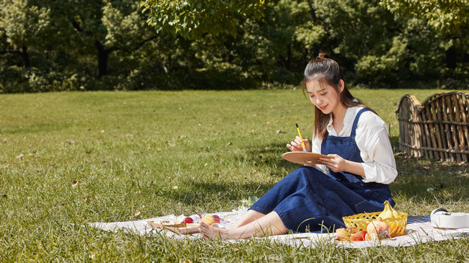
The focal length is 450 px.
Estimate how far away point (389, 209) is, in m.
3.195
